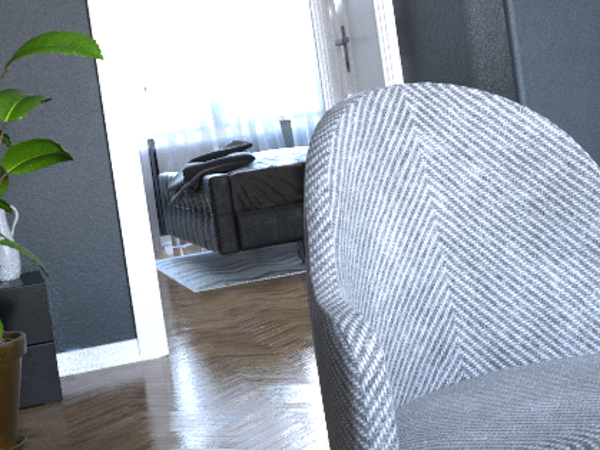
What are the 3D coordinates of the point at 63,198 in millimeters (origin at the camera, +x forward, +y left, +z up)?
(4666, 838, 99)

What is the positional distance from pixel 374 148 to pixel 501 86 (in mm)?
2373

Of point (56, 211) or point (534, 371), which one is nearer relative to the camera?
point (534, 371)

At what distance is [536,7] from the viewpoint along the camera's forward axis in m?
3.84

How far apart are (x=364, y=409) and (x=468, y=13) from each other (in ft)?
9.78

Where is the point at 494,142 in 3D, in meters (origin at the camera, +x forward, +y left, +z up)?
(1.75, -0.27, 0.11)

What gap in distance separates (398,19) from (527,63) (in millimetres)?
1081

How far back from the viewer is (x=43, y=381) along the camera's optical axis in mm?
4158

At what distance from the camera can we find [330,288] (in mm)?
1444

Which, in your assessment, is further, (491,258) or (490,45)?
(490,45)

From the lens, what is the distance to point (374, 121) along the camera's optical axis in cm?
168

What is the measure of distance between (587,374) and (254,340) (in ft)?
10.7

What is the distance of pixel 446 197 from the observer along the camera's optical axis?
5.65 feet

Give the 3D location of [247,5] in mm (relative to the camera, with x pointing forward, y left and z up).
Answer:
(9338, 387, 1614)

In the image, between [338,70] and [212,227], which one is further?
[212,227]

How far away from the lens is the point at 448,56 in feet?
14.3

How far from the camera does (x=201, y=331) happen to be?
518cm

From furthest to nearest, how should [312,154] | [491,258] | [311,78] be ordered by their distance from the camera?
[311,78] > [491,258] > [312,154]

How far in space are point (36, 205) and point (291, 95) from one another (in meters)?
5.00

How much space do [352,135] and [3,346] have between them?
2058 millimetres

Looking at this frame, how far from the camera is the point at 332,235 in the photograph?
1.51 metres

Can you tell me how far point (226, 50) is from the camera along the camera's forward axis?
931 cm

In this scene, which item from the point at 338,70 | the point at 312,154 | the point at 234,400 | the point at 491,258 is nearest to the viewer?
the point at 312,154
